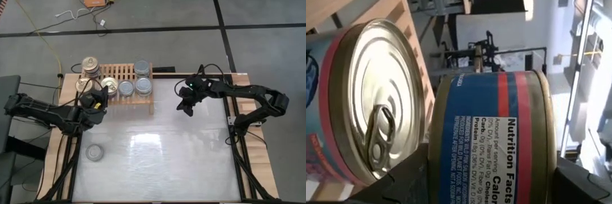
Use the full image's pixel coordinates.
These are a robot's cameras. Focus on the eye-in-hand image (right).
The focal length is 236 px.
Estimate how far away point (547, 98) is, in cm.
8.5
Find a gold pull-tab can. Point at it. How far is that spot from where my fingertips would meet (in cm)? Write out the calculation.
Where the fingertips would meet: at (478, 156), depth ≈ 11.0 cm
Gold pull-tab can: at (350, 101), depth ≈ 9.2 cm
Forward = object depth - fingertip depth = 9.2 - 11.0 = -1.8 cm
Right of the fingertips ≈ -5.2 cm
Down from the fingertips ≈ -2.4 cm
Distance = √(forward² + right² + down²) = √((-1.8)² + (-5.2)² + (-2.4)²) = 6.0 cm
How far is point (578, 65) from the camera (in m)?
3.65
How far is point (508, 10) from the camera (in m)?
3.50
